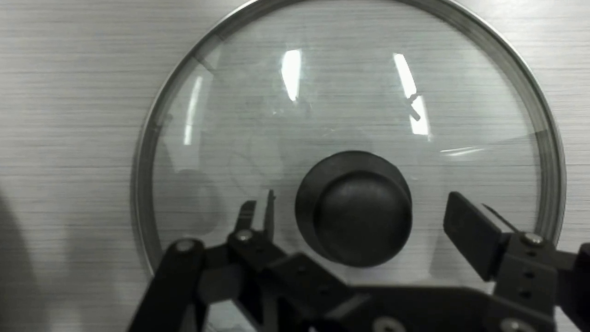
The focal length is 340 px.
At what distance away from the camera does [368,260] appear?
154 mm

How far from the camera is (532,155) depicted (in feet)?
0.675

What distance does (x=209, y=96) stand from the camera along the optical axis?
20.4 cm

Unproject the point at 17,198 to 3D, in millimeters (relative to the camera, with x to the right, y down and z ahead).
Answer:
(-175, 20, 214)

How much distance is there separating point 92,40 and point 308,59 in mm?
129

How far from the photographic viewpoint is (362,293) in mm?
88

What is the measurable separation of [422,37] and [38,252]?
274 mm

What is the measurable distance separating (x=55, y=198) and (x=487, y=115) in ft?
0.892

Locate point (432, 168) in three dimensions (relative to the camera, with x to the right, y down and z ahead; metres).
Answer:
(0.084, 0.001, 0.208)

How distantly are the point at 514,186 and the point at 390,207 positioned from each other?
0.110 meters

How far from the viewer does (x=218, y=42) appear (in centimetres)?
20.0

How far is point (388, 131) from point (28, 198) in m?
0.229

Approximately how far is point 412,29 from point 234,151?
0.420 feet

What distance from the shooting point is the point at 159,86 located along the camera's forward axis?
205 mm

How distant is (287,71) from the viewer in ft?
0.663

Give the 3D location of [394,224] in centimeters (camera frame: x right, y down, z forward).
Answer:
(4.4, 2.6, 15.1)

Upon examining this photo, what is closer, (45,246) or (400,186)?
(400,186)

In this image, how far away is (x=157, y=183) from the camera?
0.691ft

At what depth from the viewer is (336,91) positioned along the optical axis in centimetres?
20.3

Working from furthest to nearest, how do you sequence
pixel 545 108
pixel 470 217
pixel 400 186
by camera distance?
1. pixel 545 108
2. pixel 400 186
3. pixel 470 217

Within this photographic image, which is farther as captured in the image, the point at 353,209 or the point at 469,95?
the point at 469,95

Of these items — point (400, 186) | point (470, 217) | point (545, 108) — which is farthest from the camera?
point (545, 108)
